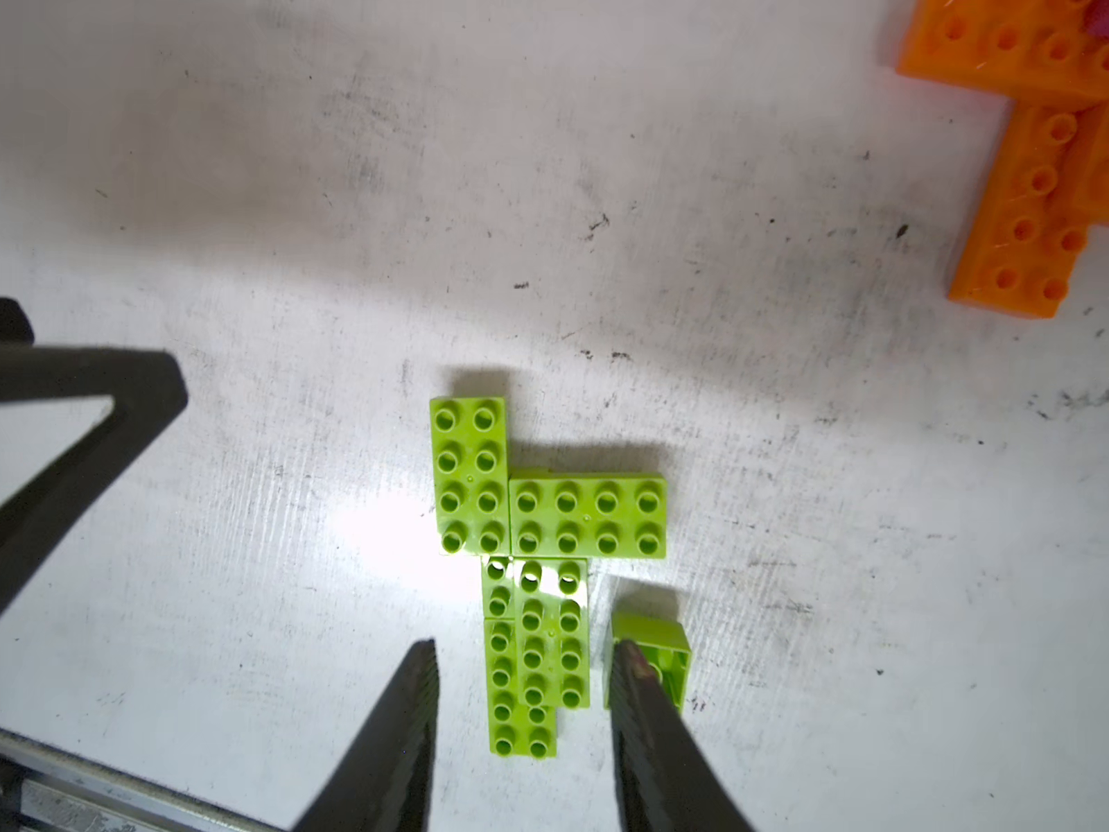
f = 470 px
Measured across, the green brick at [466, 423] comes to 3 cm.
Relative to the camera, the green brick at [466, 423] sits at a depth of 19 cm.
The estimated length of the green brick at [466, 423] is 6 cm.
